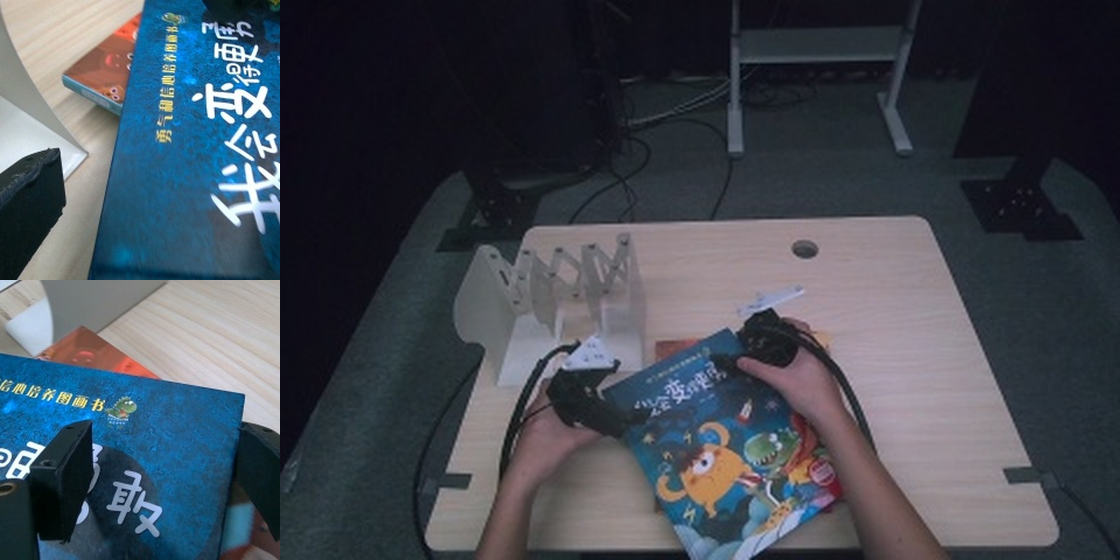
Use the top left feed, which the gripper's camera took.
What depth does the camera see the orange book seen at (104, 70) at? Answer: Relative to the camera, the orange book seen at (104, 70) sits at a depth of 6 in.
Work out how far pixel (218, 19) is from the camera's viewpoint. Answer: Pixel (218, 19) has a depth from the camera of 6 in.
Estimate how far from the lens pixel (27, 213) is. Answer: From the lens, pixel (27, 213) is about 3 in away.
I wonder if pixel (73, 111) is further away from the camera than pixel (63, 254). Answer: yes
